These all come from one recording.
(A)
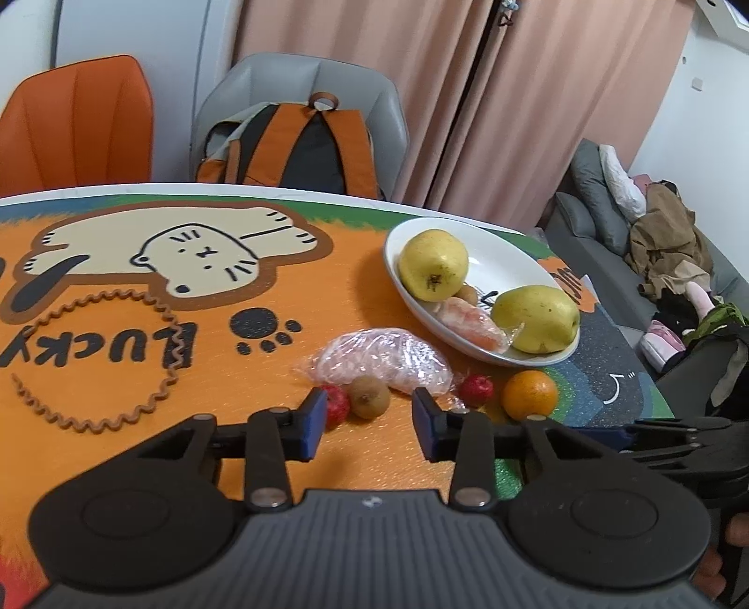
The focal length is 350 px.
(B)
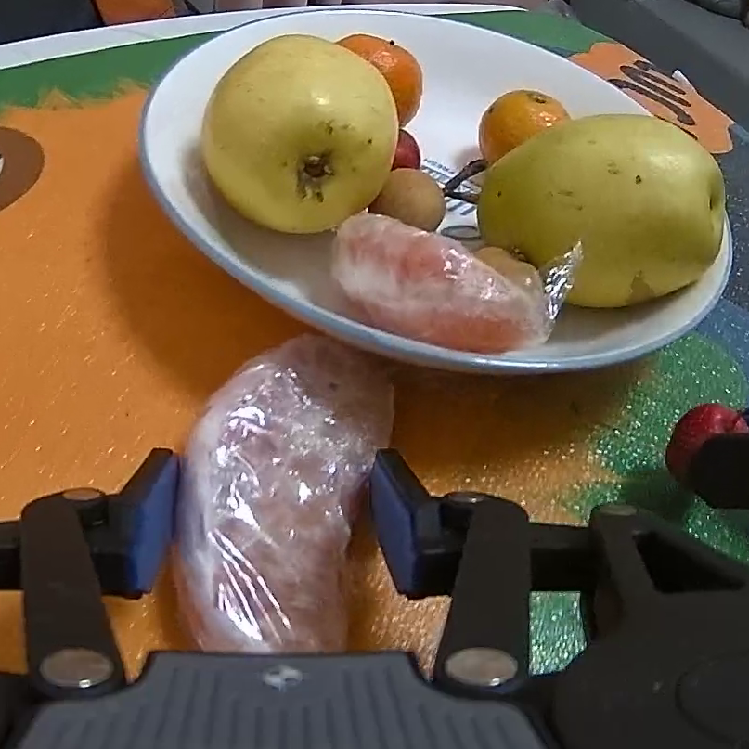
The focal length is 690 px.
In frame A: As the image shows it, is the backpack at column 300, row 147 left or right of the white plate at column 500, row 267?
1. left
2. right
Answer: 1
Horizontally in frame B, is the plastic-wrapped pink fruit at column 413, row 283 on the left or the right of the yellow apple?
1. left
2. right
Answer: 2
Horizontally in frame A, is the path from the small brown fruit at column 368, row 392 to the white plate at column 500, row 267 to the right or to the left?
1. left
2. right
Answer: 2
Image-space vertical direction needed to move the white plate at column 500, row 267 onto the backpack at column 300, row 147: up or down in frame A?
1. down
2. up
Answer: 2
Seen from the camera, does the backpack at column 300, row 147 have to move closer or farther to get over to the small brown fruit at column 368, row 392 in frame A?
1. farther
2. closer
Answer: 2
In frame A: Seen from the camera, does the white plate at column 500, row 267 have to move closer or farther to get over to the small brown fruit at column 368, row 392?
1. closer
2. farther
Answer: 1
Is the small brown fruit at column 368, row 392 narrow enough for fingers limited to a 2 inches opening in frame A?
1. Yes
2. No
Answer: 1
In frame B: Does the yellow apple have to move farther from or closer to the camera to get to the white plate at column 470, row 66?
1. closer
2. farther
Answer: 2
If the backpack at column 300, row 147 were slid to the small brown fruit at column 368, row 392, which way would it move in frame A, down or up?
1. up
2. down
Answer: 2
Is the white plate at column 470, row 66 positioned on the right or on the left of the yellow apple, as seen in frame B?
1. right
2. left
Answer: 1
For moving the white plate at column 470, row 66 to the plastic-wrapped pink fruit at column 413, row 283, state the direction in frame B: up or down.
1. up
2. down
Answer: 2
